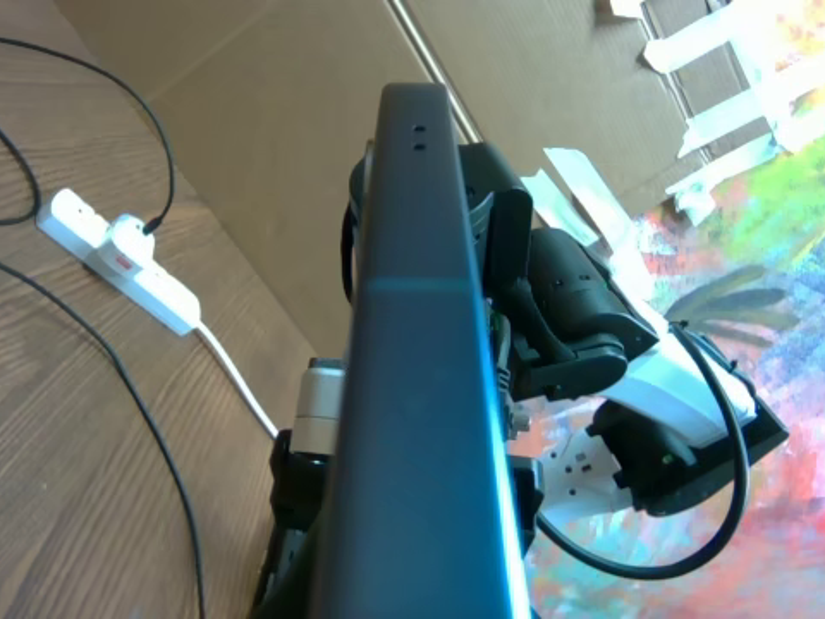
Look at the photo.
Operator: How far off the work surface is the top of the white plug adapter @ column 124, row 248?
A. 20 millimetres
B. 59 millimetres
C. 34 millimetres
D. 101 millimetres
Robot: B. 59 millimetres
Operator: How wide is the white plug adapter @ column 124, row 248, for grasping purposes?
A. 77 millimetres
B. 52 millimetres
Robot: B. 52 millimetres
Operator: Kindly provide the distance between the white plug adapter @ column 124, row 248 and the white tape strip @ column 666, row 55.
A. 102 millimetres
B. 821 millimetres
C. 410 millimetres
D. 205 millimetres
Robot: B. 821 millimetres
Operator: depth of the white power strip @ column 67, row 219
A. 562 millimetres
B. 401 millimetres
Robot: A. 562 millimetres
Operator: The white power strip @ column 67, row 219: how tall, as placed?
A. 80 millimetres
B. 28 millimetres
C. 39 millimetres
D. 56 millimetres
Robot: B. 28 millimetres
